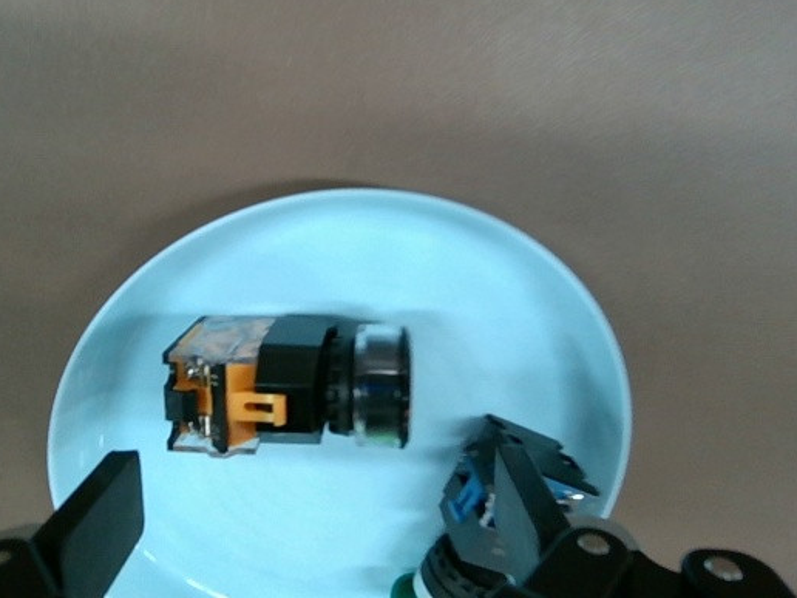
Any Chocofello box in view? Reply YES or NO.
NO.
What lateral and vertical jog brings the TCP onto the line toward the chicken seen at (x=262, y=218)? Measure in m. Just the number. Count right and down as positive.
Not in this picture.
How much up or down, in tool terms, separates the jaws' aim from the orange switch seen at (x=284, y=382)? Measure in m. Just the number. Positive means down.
-0.02
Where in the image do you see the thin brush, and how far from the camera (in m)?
Not found.
